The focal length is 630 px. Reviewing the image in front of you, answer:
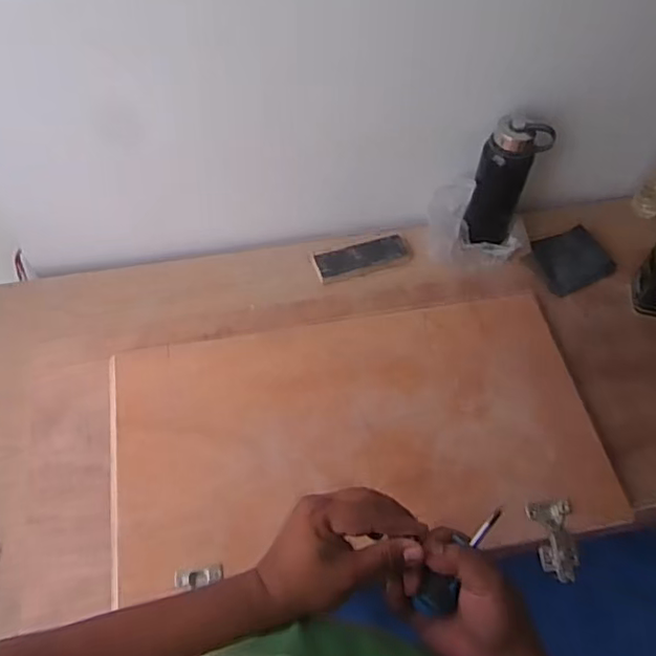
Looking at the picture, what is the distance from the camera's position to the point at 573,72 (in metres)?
1.101

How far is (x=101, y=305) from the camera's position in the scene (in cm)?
106.5

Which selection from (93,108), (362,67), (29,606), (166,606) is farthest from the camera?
(362,67)

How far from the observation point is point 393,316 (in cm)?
108.3

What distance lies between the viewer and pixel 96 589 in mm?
873

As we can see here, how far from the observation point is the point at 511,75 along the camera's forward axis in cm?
111.8

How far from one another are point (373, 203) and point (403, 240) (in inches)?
3.77

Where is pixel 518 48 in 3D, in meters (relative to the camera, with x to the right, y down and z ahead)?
(0.329, -0.484, 1.092)

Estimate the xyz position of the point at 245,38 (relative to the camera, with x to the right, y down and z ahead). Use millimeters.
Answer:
(-131, -461, 1002)

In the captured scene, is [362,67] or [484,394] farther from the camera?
[362,67]

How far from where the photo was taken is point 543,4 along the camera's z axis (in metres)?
1.049

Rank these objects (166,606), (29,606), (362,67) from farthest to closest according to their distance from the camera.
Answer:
1. (362,67)
2. (29,606)
3. (166,606)

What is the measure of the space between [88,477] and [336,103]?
74.7 cm

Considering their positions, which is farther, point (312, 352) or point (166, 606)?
point (312, 352)

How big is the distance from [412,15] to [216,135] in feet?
1.269

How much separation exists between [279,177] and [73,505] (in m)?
0.637

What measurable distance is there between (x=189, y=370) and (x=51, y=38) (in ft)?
1.720

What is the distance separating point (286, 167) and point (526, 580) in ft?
3.598

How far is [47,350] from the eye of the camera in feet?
3.351

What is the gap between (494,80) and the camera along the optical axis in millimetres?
1124

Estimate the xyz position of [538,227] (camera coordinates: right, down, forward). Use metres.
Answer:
(0.406, -0.193, 1.217)

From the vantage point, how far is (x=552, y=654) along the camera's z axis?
1.439m

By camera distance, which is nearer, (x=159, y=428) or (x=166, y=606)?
(x=166, y=606)
